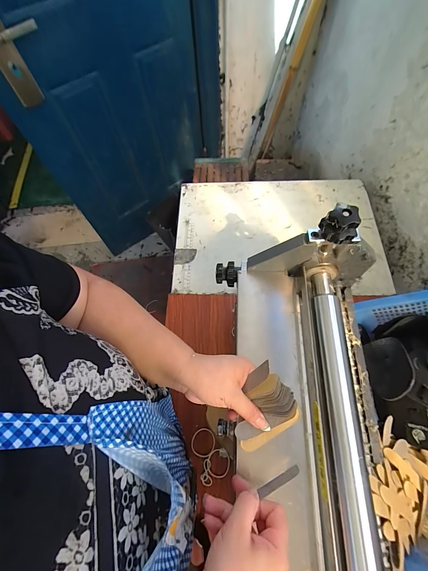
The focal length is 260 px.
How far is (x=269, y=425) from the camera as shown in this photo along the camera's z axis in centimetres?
30.5

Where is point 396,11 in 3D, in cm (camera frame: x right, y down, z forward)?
(45.7, -68.7, 65.5)

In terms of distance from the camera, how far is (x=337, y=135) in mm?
1075

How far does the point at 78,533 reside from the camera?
0.165 metres

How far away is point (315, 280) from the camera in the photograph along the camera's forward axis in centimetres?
40.8

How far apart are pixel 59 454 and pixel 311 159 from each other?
146.7 centimetres

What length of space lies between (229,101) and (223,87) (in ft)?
0.244

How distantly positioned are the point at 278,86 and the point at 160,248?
43.22 inches

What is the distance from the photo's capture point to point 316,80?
3.868 feet

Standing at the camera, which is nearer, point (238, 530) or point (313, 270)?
point (238, 530)

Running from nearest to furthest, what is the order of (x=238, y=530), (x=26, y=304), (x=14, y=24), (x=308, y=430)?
(x=26, y=304), (x=238, y=530), (x=308, y=430), (x=14, y=24)

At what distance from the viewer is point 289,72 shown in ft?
3.601

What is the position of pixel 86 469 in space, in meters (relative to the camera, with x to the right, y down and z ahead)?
(-0.090, 0.129, 0.183)

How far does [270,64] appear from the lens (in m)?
1.273

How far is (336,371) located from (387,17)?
3.058 ft

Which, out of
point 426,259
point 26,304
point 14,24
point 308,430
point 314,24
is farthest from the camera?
point 314,24

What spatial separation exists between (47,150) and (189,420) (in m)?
1.093

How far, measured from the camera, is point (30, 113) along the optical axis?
0.902 metres

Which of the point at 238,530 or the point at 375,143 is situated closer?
the point at 238,530

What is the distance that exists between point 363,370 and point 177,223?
23.86 inches

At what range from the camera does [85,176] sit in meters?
1.214

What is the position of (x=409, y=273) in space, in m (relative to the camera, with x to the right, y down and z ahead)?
(0.529, -0.033, 0.708)

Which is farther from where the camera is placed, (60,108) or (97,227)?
(97,227)
